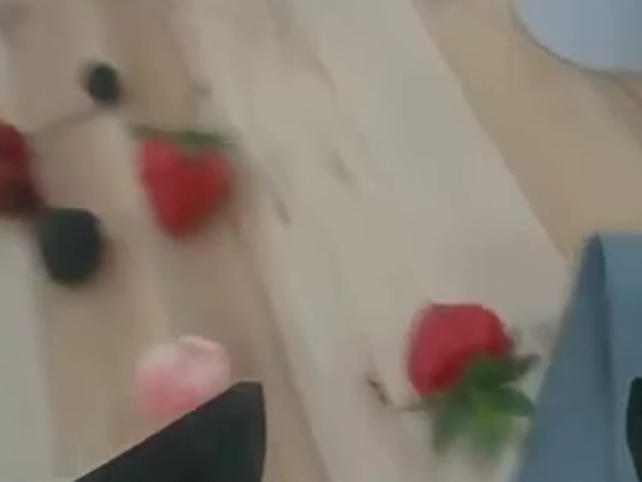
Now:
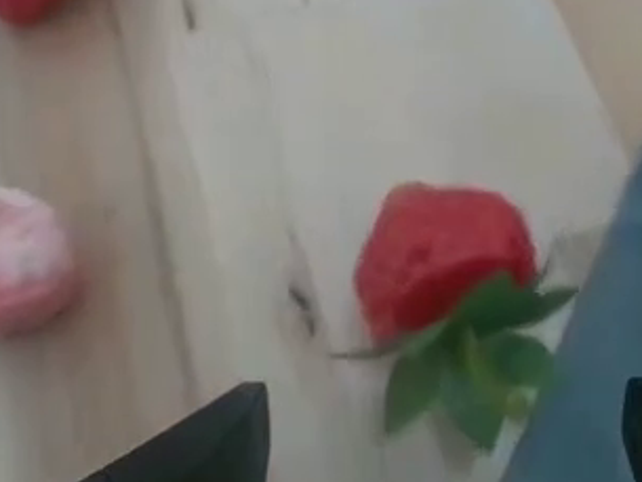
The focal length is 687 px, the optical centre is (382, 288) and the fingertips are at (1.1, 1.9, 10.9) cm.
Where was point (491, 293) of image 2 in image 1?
[481, 364]
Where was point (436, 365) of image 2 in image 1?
[458, 409]
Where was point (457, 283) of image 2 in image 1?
[460, 359]
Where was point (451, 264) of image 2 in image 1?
[456, 348]
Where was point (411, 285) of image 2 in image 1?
[435, 364]
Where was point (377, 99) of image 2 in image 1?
[404, 251]
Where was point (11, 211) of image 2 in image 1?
[201, 349]
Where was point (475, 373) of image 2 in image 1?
[481, 413]
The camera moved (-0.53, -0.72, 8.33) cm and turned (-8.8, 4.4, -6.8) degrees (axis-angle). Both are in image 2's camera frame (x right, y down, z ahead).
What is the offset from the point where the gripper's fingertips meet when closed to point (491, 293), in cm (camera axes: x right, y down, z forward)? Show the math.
Match in image 1: (481, 364)
Lens distortion: small
Corrected for the turn = (481, 364) rotated by (8.8, -4.4, 6.8) degrees = (424, 266)
Disparity in x = 424 − 491 = -67 px
Pixels from centre = 424 − 382 = 42 px
Depth = (focal length × move right − pixels from centre × move ahead) / disparity = (687 × (-0.53) − 42 × 8.33) / (-67) = (-364.11 − 349.86) / (-67) = -713.97 / (-67) = 10.7 cm
Right of the camera = (x − centre x) × depth / focal length = (491 − 382) × 10.7 / 687 = 1.7 cm
Down from the camera = (y − centre y) × depth / focal length = (293 − 288) × 10.7 / 687 = 0.1 cm
From the fingertips = (right, down, depth) − fingertips = (1.7, 0.1, 10.7) − (1.1, 1.9, 10.9) = (0.6, -1.8, -0.2) cm
Between the fingers? maybe
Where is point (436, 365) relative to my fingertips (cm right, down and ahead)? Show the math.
Match in image 1: (458, 409)
Lens distortion: small
Corrected for the turn = (458, 409) rotated by (8.8, -4.4, 6.8) degrees = (396, 307)
Disparity in y = 307 − 365 = -58 px
Pixels from centre = 307 − 288 = 19 px
Depth = (focal length × move down − pixels from centre × move ahead) / disparity = (687 × (-0.72) − 19 × 8.33) / (-58) = (-494.64 − 158.27) / (-58) = -652.91 / (-58) = 11.3 cm
Right of the camera = (x − centre x) × depth / focal length = (436 − 382) × 11.3 / 687 = 0.9 cm
Down from the camera = (y − centre y) × depth / focal length = (365 − 288) × 11.3 / 687 = 1.3 cm
From the fingertips = (right, down, depth) − fingertips = (0.9, 1.3, 11.3) − (1.1, 1.9, 10.9) = (-0.2, -0.6, 0.4) cm
Between the fingers? maybe
